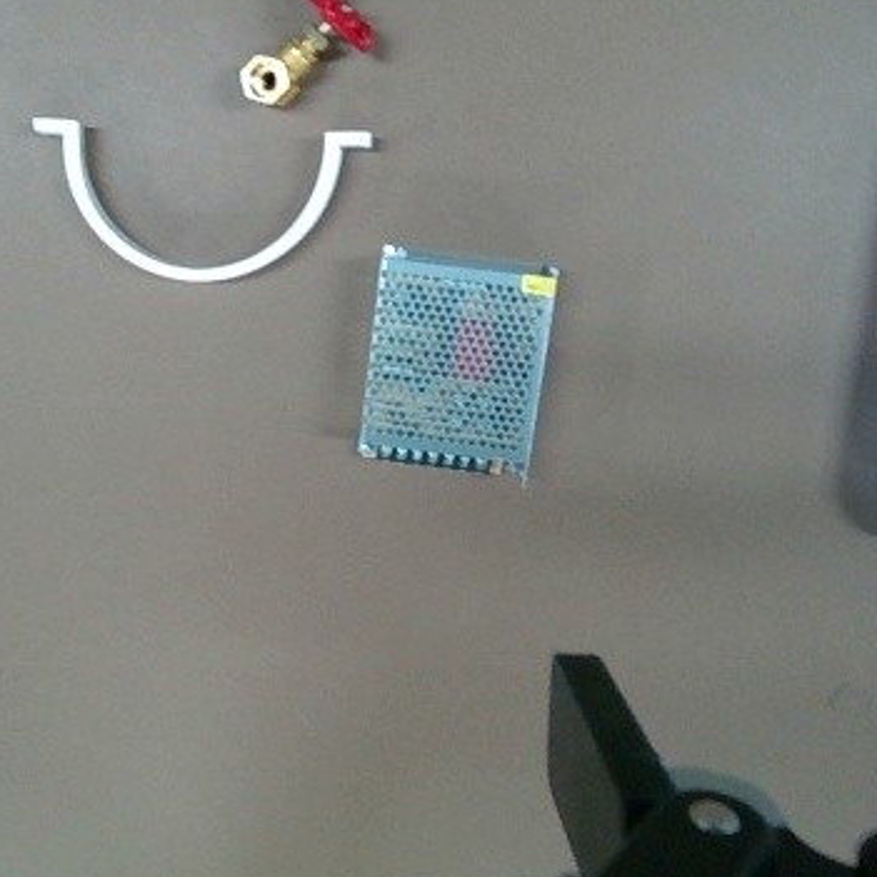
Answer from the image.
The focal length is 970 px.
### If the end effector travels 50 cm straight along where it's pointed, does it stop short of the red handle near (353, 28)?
Nope.

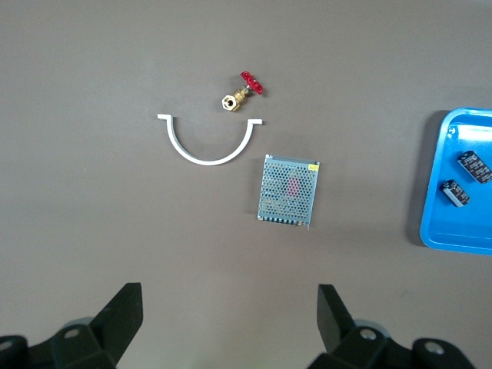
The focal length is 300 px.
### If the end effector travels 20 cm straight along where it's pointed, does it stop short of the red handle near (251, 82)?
Yep.

